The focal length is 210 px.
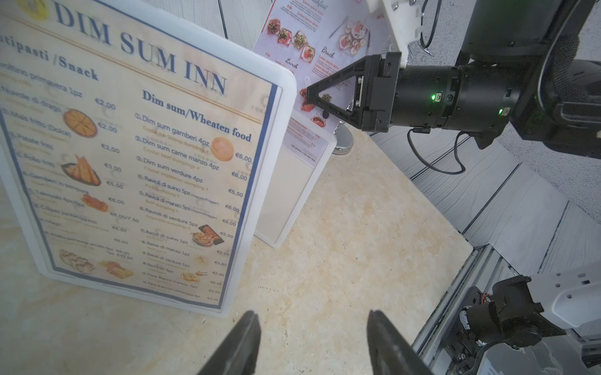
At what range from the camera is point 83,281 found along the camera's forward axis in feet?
0.833

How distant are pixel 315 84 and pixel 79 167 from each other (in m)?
0.234

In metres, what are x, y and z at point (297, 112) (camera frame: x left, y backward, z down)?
(0.012, -0.270, -0.104)

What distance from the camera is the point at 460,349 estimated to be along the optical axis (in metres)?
0.396

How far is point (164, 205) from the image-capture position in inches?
7.90

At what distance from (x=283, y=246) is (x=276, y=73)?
0.298 meters

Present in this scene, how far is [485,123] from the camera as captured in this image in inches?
7.86

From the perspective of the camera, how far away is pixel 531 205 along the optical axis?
563mm

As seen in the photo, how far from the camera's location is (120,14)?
0.429 ft

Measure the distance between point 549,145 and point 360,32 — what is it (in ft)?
0.670

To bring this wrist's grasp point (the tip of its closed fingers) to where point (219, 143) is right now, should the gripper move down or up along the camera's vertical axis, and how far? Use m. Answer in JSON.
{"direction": "up", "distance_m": 0.092}

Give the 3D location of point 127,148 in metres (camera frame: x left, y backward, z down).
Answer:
(0.149, -0.172, -0.038)

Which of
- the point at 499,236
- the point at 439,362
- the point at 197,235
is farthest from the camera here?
the point at 499,236

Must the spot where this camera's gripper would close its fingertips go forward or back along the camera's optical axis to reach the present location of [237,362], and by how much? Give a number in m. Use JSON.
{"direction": "back", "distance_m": 0.028}

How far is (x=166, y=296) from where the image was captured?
0.882 ft

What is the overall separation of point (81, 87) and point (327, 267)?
380mm

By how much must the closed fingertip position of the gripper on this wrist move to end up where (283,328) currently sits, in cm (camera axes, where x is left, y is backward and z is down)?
(3.7, -22.1, 13.4)

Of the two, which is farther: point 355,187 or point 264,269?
point 355,187

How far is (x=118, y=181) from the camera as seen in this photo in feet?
0.615

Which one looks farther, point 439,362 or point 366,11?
point 439,362

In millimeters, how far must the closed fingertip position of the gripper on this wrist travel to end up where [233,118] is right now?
139

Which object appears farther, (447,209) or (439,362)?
(447,209)

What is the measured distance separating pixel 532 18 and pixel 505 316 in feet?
1.329

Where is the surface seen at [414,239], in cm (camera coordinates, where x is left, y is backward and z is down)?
(-27.8, -54.6, 9.9)

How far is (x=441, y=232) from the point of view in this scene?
1.992 feet

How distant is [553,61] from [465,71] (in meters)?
0.055

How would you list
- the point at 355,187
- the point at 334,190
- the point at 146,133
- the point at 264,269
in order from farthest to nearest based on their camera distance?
the point at 355,187
the point at 334,190
the point at 264,269
the point at 146,133
